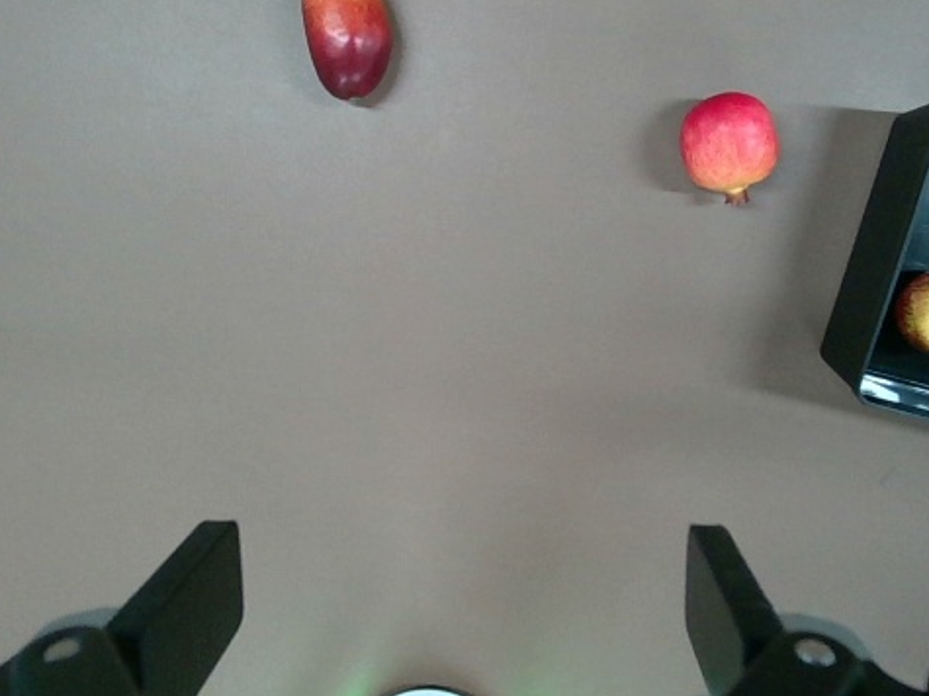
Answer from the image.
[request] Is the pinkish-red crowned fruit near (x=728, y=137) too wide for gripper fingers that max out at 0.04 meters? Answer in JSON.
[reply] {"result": true}
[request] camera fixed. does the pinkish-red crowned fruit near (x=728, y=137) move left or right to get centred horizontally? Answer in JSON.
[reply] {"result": "left"}
